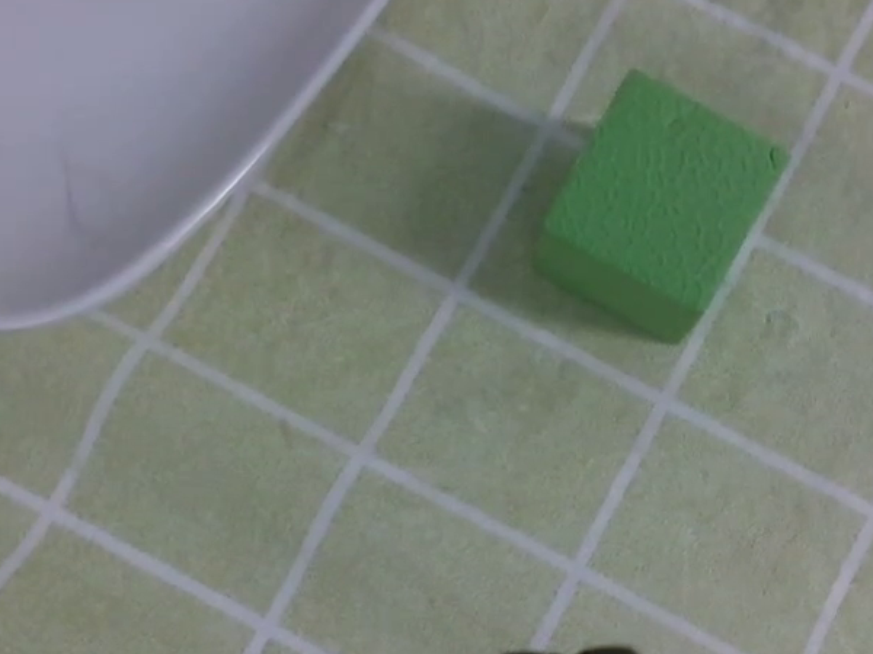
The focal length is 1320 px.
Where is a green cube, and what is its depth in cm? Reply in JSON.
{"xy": [658, 202], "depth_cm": 24.1}
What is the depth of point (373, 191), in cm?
27.6
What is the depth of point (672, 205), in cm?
24.1
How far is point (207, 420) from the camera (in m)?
0.267
